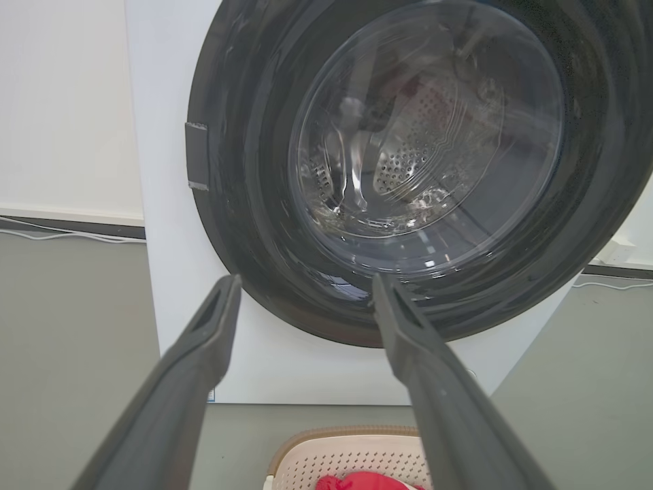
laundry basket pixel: column 339, row 432
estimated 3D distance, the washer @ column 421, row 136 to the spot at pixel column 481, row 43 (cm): 11.1
